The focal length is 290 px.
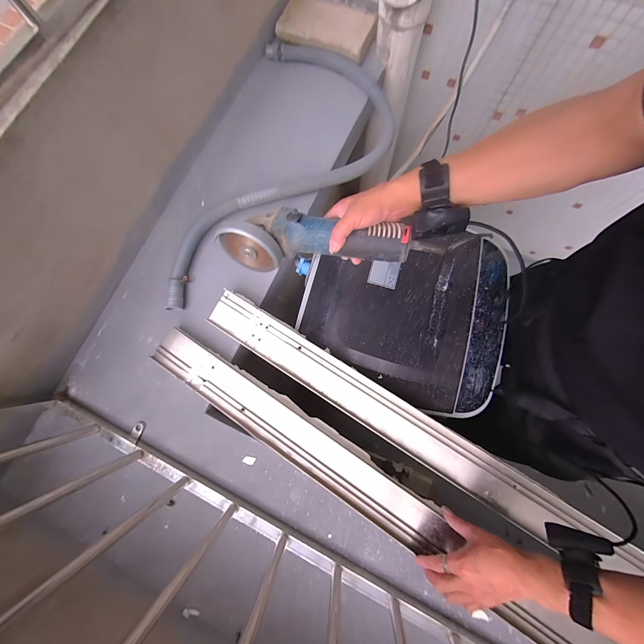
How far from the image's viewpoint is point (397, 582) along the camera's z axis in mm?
503

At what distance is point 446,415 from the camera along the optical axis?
1.922 ft

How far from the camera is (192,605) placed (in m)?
0.510

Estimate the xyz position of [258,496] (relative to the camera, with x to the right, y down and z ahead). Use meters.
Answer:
(-0.119, 0.327, 0.542)

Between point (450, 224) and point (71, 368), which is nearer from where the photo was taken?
point (450, 224)

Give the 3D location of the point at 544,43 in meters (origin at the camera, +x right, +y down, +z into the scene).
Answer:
(0.529, -0.661, 0.688)

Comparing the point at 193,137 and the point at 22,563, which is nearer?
the point at 22,563

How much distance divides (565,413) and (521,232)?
1154mm

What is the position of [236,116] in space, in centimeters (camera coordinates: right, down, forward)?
(-22.5, -53.7, 75.9)

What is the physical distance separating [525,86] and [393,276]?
2.244 ft

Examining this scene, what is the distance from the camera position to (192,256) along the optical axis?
64.2 centimetres

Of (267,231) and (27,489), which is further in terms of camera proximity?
(27,489)

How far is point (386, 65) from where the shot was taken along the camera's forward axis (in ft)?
2.460

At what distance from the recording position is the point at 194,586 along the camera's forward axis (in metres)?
0.521

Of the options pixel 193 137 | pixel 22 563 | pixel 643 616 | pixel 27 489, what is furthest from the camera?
pixel 193 137

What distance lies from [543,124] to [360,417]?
1.601 ft

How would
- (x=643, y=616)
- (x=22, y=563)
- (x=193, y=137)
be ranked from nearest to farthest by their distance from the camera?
(x=643, y=616) → (x=22, y=563) → (x=193, y=137)

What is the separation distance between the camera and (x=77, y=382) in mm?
612

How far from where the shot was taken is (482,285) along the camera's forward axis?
2.132 feet

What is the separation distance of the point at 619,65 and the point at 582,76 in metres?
0.066

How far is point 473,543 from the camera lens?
441 mm

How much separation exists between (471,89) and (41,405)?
1.302 m

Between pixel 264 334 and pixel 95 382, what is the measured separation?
1.219ft
